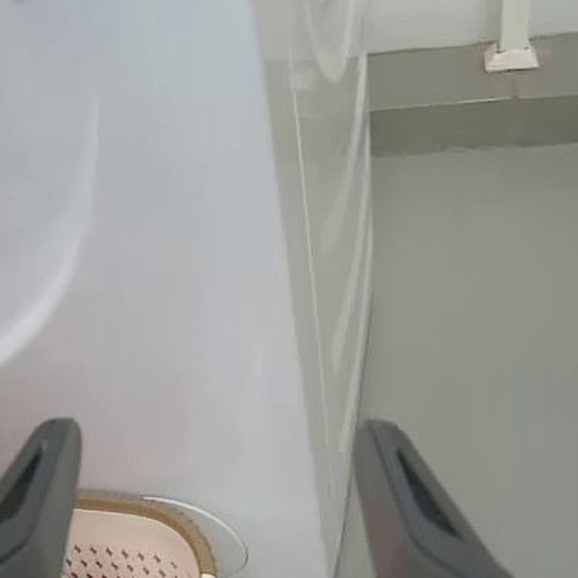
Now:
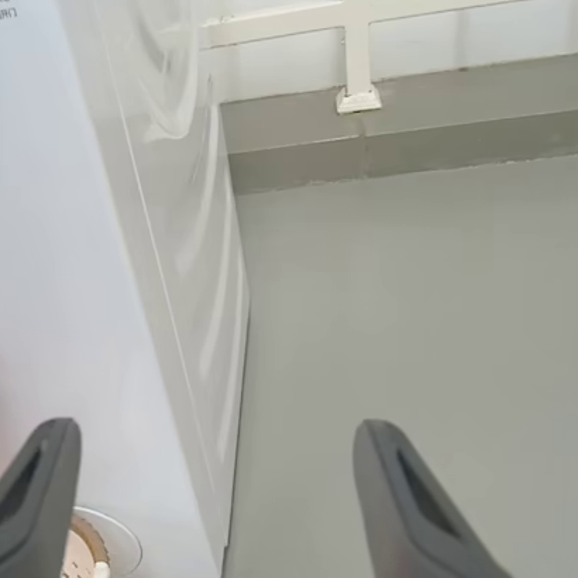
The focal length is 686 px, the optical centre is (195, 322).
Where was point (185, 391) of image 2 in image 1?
[319, 386]
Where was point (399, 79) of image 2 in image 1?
[557, 37]
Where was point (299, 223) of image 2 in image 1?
[429, 194]
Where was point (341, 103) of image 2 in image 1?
[491, 60]
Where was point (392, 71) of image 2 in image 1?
[550, 27]
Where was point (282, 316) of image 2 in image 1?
[408, 298]
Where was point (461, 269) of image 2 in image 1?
out of view
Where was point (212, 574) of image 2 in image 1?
out of view
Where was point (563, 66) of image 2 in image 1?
out of view
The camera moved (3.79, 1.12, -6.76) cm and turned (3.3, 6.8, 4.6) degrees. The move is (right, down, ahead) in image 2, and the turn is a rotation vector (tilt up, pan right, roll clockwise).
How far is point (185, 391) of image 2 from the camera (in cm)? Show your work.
Match in image 1: (319, 386)
Lens distortion: small
Without the rotation = (319, 386) rotated by (-3.3, -6.8, -4.6) degrees = (243, 418)
Disparity in x = 243 − 185 = 58 px
Pixels from centre = 243 − 195 = 48 px
Depth = (focal length × move right − pixels from centre × move ahead) / disparity = (686 × 3.79 − 48 × (-6.76)) / 58 = (2599.94 − (-324.48)) / 58 = 2924.42 / 58 = 50.4 cm
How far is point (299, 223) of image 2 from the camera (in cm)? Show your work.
Match in image 1: (429, 194)
Lens distortion: small
Without the rotation = (429, 194) rotated by (-3.3, -6.8, -4.6) degrees = (331, 223)
Disparity in x = 331 − 299 = 32 px
Pixels from centre = 331 − 195 = 136 px
Depth = (focal length × move right − pixels from centre × move ahead) / disparity = (686 × 3.79 − 136 × (-6.76)) / 32 = (2599.94 − (-919.36)) / 32 = 3519.3 / 32 = 110.0 cm
